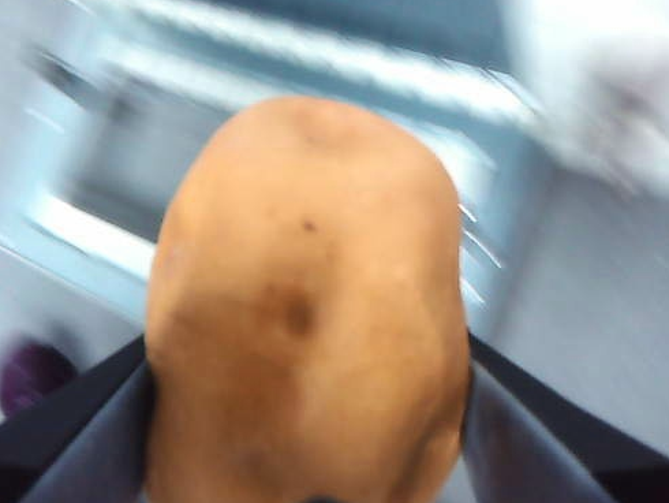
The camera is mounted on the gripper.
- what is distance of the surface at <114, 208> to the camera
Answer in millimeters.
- 400 mm
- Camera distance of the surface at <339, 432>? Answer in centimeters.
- 8.9 cm
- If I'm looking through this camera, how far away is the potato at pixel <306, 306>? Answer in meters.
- 0.091 m
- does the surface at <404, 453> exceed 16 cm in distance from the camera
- nope
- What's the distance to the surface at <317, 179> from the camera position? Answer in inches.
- 3.8 in
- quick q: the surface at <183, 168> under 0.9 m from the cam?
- yep
